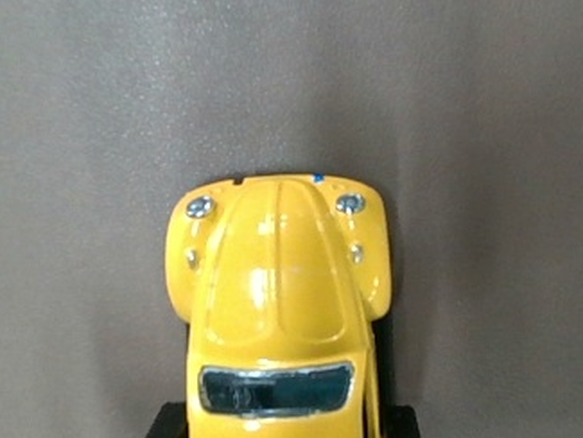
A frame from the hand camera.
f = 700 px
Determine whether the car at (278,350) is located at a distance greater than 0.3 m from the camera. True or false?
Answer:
false
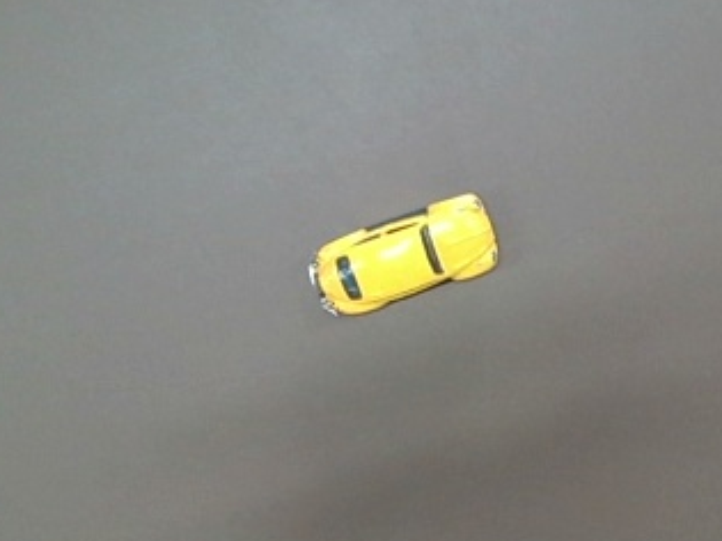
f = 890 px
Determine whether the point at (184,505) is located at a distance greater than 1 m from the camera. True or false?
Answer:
false
